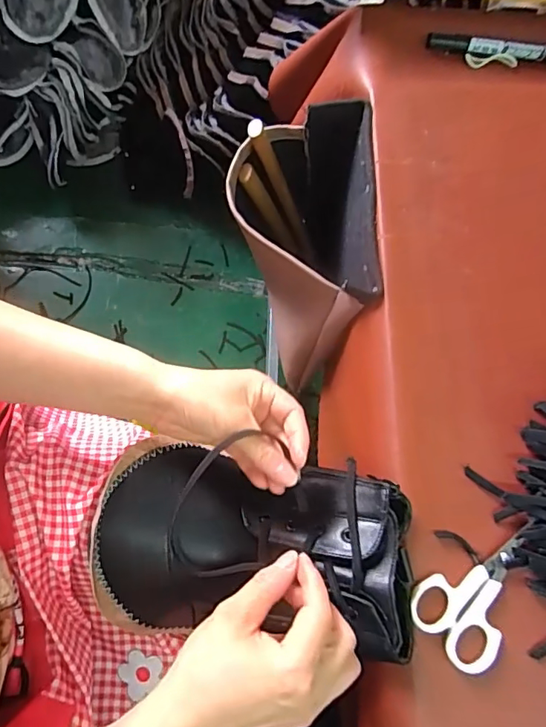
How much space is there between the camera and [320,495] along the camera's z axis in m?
0.39

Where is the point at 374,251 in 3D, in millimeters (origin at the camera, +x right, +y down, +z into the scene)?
(81, -99, 458)

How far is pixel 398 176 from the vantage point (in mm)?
475

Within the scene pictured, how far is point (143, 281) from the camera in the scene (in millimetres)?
1147

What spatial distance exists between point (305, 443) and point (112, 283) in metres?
0.91

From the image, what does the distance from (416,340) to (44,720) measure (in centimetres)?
41.6

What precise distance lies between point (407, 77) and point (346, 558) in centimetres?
45.9

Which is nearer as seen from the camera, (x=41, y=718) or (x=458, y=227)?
(x=41, y=718)

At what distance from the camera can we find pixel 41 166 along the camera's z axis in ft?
3.77

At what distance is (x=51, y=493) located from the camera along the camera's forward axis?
1.252ft

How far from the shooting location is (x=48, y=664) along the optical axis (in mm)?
373

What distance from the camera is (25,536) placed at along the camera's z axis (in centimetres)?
36.7

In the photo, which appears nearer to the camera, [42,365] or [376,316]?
[42,365]

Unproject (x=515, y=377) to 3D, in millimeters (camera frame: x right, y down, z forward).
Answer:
(186, 10, 446)

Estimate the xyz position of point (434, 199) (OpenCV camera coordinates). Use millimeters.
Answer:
(134, -146, 474)

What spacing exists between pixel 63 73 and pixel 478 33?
0.83 metres

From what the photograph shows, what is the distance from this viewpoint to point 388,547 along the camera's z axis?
1.179 ft

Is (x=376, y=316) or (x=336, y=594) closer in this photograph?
(x=336, y=594)

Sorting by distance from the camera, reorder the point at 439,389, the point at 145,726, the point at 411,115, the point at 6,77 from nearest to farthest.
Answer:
the point at 145,726, the point at 439,389, the point at 411,115, the point at 6,77

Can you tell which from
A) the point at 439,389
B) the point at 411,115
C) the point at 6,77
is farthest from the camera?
the point at 6,77

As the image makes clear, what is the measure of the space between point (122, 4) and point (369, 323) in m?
0.96

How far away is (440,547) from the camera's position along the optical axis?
392 mm

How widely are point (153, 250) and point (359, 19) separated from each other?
29.79 inches
